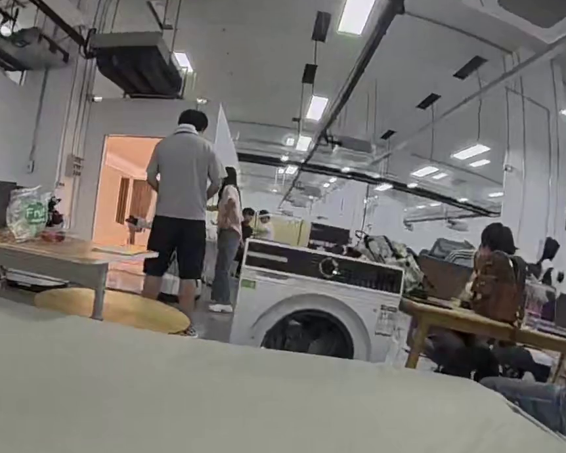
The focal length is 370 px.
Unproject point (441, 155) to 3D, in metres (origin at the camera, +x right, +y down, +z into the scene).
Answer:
(3.692, -1.729, 8.328)

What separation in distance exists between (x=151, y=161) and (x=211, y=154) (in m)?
0.454

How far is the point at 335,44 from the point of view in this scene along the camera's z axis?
24.724 feet

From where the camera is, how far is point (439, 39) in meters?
6.395

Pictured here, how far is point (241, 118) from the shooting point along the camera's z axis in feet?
27.126

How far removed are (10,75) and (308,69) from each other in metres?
5.985

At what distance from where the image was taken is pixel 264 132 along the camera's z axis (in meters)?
8.343

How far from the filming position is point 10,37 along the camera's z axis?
4050 mm

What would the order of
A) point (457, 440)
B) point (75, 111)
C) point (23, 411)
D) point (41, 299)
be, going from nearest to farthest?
point (23, 411), point (457, 440), point (41, 299), point (75, 111)

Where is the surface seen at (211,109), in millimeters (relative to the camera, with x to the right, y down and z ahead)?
(-1116, -2046, 6279)

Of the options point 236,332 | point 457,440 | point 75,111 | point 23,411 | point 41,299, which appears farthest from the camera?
point 75,111

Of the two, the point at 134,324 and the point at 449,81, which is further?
the point at 449,81

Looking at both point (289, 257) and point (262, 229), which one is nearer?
point (289, 257)

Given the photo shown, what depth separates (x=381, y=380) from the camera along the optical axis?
0.880 meters

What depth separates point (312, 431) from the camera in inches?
20.70

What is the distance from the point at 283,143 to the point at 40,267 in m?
7.619

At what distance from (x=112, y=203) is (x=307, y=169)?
415.2cm

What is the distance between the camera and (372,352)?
1.300 metres

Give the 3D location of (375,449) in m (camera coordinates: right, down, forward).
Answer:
(0.164, 0.324, 0.503)

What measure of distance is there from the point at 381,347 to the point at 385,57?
7499 mm

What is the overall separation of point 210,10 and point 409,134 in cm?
506.7

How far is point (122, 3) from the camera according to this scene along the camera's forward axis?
19.006 feet

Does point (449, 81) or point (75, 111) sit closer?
point (75, 111)
